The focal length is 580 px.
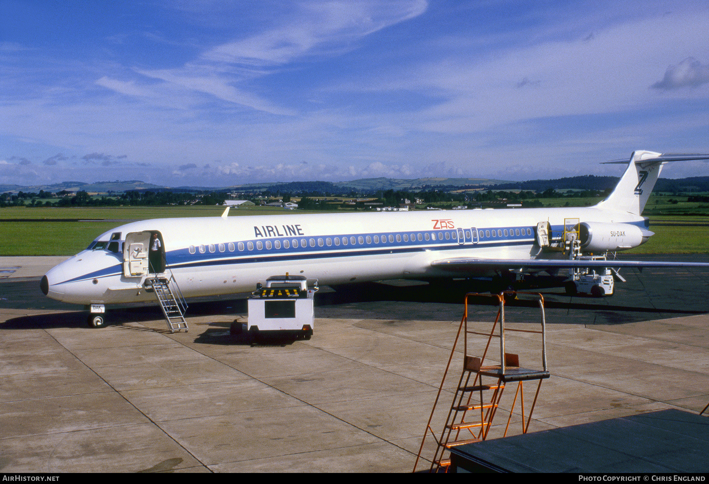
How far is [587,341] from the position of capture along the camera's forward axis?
16797 mm

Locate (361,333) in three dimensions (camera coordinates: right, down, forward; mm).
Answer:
(229, 2872, 18250)

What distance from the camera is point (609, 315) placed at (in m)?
20.9

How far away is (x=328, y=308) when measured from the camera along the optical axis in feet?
76.1

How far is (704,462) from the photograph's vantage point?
566cm

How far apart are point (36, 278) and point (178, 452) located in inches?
1086

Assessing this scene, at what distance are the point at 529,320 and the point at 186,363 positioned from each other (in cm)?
1163

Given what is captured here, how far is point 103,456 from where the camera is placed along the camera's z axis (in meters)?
9.07

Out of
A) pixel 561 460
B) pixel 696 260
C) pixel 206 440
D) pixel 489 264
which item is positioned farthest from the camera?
pixel 696 260

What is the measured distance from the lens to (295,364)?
14711 mm

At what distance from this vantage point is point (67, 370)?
1413 centimetres

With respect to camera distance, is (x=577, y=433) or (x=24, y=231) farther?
(x=24, y=231)

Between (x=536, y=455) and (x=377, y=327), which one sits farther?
(x=377, y=327)

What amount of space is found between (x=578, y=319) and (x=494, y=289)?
779 cm

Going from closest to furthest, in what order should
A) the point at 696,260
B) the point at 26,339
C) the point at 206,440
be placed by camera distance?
the point at 206,440 < the point at 26,339 < the point at 696,260

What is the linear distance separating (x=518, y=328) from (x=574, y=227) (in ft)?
36.1

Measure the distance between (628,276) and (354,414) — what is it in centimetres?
2646

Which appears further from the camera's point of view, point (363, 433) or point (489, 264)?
point (489, 264)

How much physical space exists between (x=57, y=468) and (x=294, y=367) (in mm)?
6549

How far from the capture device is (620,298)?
25.0m

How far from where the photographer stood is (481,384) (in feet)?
26.4

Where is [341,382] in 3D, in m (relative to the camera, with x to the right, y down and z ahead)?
(-0.29, 3.16, 13.04)

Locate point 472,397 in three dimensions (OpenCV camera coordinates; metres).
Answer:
(2.49, 3.27, 12.24)
